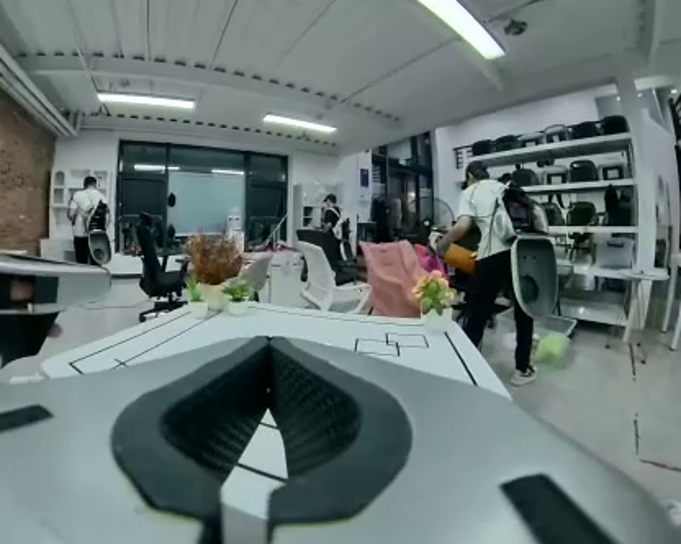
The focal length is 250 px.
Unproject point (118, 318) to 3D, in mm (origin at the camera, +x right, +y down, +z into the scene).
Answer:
(-2196, 606, 1910)

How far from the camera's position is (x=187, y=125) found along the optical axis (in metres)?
3.22

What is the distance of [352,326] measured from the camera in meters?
0.69

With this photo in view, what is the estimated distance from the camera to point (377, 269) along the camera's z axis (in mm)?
2308

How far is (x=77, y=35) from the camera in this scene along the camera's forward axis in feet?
2.38

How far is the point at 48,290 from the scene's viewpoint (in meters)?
0.09

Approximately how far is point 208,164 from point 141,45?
254.6 centimetres

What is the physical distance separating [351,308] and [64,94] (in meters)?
4.53

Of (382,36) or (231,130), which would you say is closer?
(382,36)

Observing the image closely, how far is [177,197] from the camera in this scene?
3.54 meters

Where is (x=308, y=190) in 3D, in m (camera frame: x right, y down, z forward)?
(-0.565, -1.519, 4.465)

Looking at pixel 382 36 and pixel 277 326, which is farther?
pixel 382 36

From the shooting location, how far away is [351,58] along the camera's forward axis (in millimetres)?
2080

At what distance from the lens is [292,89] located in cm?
258.9

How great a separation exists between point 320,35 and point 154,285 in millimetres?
2896

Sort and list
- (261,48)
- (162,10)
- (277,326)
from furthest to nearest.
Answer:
(261,48)
(162,10)
(277,326)

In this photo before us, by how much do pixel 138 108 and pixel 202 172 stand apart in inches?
62.20

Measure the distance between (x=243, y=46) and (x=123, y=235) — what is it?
12.256 ft

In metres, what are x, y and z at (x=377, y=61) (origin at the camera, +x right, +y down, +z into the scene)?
(0.546, -2.238, 2.163)

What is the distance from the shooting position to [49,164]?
1.88 metres

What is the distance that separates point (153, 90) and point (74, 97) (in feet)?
4.24

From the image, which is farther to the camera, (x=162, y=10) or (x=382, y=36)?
(x=382, y=36)

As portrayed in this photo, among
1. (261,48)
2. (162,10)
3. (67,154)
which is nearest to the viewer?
(162,10)
